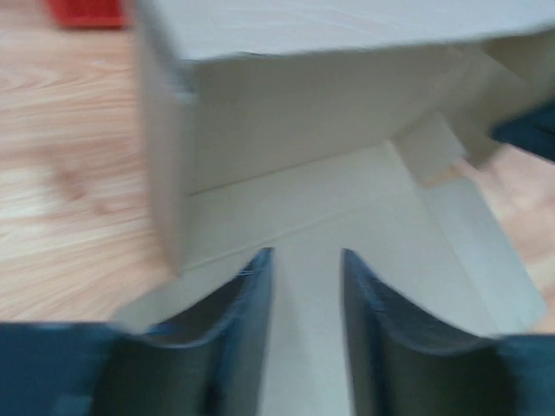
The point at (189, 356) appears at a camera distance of 4.3 centimeters.
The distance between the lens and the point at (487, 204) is 40.2 centimeters.
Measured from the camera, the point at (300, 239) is 32.2 centimeters away.
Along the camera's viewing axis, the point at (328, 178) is 35.6 centimeters out.
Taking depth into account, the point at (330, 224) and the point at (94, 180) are 19.4 centimeters apart.
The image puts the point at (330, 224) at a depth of 33.7 centimeters.
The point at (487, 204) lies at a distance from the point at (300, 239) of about 23.3 centimeters.
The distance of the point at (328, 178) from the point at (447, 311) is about 16.7 centimeters.
